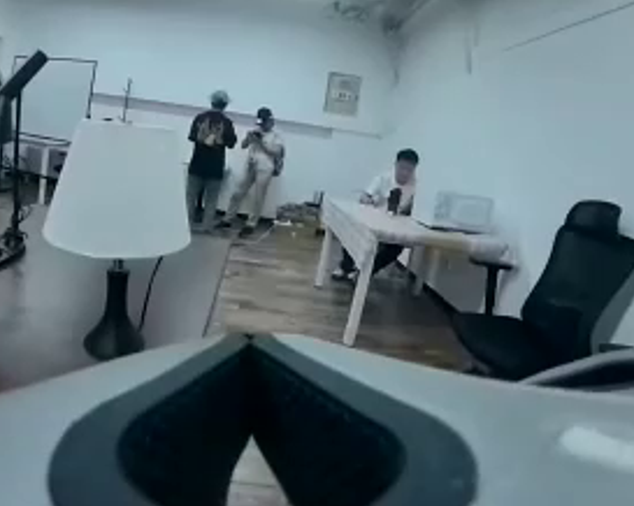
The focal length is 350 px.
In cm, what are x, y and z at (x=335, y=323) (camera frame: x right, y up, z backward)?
(12.8, -47.7, -244.8)

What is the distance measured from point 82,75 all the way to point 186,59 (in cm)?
142.0

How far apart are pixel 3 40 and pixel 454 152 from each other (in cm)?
558.8

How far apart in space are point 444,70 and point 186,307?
3.439m

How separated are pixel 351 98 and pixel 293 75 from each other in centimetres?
81.6

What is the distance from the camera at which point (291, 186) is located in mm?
4488

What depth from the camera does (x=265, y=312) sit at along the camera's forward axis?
2389mm

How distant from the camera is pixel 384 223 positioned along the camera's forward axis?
2.195 meters

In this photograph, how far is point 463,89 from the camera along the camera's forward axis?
112.86 inches

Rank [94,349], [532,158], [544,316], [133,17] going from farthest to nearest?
[133,17] → [532,158] → [544,316] → [94,349]

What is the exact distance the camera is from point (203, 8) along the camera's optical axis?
344.2 centimetres

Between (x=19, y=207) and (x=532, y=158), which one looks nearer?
(x=19, y=207)

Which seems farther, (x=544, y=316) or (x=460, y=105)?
(x=460, y=105)

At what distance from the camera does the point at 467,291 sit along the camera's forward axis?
2.746 m

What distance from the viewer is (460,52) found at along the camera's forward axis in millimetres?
2859

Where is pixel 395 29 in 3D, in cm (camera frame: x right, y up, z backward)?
(116.8, 286.9, -404.5)

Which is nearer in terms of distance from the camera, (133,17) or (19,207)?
(19,207)

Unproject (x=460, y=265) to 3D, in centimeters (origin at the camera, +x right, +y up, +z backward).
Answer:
(114.9, -12.8, -285.8)

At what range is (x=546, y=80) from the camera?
194.5 cm

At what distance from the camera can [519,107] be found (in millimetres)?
2215

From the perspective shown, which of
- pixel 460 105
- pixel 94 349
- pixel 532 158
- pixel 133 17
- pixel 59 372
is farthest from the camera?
pixel 133 17

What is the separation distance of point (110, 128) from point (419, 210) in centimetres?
225.6

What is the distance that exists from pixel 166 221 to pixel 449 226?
2.093 metres
